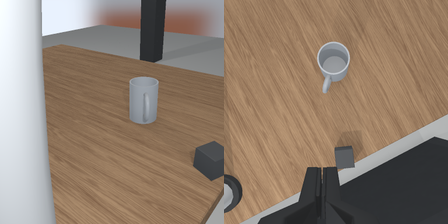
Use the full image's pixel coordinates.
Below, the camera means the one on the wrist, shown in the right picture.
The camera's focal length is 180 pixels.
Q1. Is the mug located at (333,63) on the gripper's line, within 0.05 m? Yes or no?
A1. Yes.

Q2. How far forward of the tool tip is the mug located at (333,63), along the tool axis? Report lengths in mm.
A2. 373 mm.

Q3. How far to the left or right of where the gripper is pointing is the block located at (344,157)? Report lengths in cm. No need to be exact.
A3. Right 3 cm.

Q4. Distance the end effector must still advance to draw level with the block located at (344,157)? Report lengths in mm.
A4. 233 mm.

